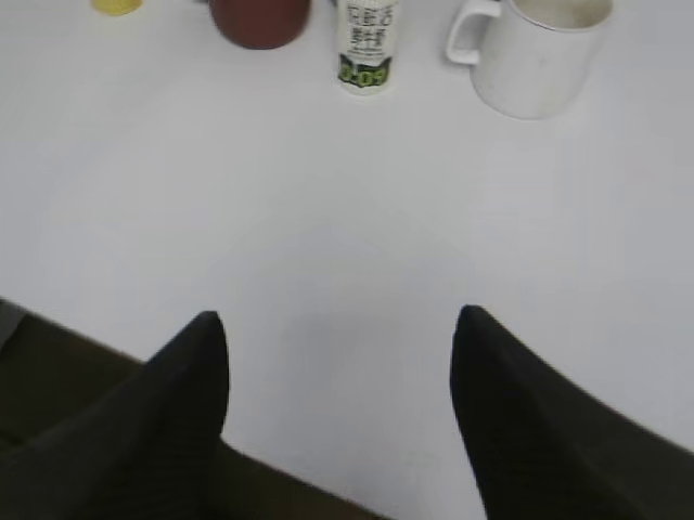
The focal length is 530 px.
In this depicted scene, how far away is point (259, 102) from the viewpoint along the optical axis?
0.440 metres

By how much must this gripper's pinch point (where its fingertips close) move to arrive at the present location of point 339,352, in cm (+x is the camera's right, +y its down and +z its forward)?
(-0.5, 4.6, 21.9)

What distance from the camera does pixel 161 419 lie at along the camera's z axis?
0.080 metres

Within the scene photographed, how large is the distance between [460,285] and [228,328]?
0.516 ft

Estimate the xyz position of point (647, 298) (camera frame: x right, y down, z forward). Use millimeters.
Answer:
(199, 39, 359)

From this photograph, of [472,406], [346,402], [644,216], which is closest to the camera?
[472,406]

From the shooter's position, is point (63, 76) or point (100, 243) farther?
point (63, 76)

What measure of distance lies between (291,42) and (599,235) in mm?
301

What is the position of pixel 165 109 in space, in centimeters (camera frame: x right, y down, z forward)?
(-15.0, -10.7, 43.6)

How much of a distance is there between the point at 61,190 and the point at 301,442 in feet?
0.844

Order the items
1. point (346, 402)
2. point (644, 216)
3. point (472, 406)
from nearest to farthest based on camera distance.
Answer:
point (472, 406) → point (346, 402) → point (644, 216)

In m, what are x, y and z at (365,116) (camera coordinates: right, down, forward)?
(0.013, -0.101, 0.433)

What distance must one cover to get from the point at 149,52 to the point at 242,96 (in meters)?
0.100

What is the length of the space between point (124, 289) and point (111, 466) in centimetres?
32.0

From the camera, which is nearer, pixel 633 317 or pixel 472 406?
pixel 472 406

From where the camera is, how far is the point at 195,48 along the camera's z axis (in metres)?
0.469

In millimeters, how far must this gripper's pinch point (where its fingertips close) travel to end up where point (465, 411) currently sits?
29

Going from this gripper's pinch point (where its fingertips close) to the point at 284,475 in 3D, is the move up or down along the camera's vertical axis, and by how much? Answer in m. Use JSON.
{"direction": "down", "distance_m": 0.108}

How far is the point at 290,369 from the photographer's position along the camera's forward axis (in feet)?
1.098

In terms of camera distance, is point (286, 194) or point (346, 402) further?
point (286, 194)

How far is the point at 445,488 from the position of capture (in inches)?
11.95

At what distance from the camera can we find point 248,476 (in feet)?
0.988

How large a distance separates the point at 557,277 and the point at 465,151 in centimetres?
12.0

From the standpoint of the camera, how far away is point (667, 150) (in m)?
0.417

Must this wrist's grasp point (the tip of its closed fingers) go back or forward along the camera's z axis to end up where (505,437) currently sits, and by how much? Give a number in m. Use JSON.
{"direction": "back", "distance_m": 0.033}

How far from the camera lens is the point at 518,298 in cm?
35.8

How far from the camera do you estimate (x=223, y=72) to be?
0.456 m
